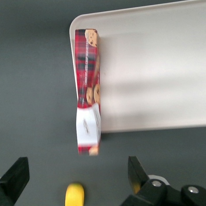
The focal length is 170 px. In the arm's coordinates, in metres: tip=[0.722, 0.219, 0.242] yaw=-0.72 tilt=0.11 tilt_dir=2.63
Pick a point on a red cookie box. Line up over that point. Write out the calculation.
Red cookie box: pixel (87, 89)
Going straight down, the gripper lands at: (91, 116)
Error right in the image ≈ -0.006 m
Error up in the image ≈ 0.049 m
Image right, in the arm's axes = (cos(yaw), sin(yaw)) = (cos(-0.72), sin(-0.72)) = (0.752, -0.659)
Image up, in the arm's axes = (-sin(yaw), cos(yaw)) = (0.659, 0.752)
Move = error right × image right + error up × image up = -0.006 × (0.752, -0.659) + 0.049 × (0.659, 0.752) = (0.028, 0.041) m
Goal = tip + move = (0.722, 0.219) + (0.028, 0.041) = (0.750, 0.260) m
Length of the move = √(0.028² + 0.041²) = 0.050 m
Lined up already (within 0.02 m)? 0.050 ≥ 0.02, so no
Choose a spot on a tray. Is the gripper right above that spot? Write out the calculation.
Tray: pixel (167, 65)
Going straight down, the gripper lands at: (91, 116)
Error right in the image ≈ 0.155 m
Error up in the image ≈ 0.090 m
Image right, in the arm's axes = (cos(yaw), sin(yaw)) = (cos(-0.72), sin(-0.72)) = (0.752, -0.659)
Image up, in the arm's axes = (-sin(yaw), cos(yaw)) = (0.659, 0.752)
Move = error right × image right + error up × image up = 0.155 × (0.752, -0.659) + 0.090 × (0.659, 0.752) = (0.176, -0.034) m
Goal = tip + move = (0.722, 0.219) + (0.176, -0.034) = (0.898, 0.185) m
Length of the move = √(0.176² + (-0.034)²) = 0.179 m
Lined up (within 0.02 m)? 0.179 ≥ 0.02, so no
